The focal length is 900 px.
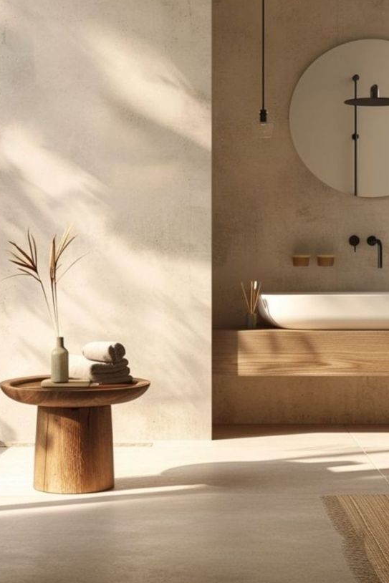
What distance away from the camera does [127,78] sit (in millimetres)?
4427

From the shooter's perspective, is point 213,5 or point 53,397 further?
point 213,5

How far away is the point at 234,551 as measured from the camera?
271cm

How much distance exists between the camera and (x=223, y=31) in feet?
16.7

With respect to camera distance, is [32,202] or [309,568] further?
[32,202]

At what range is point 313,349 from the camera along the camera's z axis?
14.5 ft

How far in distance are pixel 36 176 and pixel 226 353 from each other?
1.27 metres

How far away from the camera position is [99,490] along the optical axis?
3.49 metres

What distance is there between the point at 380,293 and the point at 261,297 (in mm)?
655

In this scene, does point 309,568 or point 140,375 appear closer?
point 309,568

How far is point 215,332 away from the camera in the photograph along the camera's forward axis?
14.7 ft

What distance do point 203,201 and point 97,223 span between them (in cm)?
53

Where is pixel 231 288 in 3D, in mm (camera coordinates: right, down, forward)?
(206, -14, 5104)

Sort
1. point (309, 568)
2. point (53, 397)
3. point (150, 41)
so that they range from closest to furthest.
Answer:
point (309, 568)
point (53, 397)
point (150, 41)

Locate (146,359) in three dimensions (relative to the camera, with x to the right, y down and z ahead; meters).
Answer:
(-0.24, 0.33, 4.46)

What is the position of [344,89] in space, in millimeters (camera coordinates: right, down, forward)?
(852, -1146, 5069)

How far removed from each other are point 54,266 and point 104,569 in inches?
56.5

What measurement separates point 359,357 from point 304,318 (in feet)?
1.10

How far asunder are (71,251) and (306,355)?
1.26m

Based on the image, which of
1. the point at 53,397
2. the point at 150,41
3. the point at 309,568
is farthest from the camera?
the point at 150,41

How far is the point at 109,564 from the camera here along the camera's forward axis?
2.60 metres

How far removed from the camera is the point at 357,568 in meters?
2.53

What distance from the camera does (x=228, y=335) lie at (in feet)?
14.7
